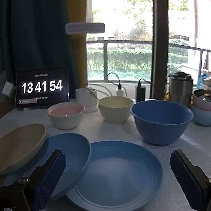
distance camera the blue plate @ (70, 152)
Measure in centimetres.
28.1 centimetres
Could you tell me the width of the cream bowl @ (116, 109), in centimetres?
11.7 centimetres
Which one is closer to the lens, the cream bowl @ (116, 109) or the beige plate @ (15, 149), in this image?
The beige plate
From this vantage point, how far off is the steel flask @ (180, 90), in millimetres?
442 millimetres
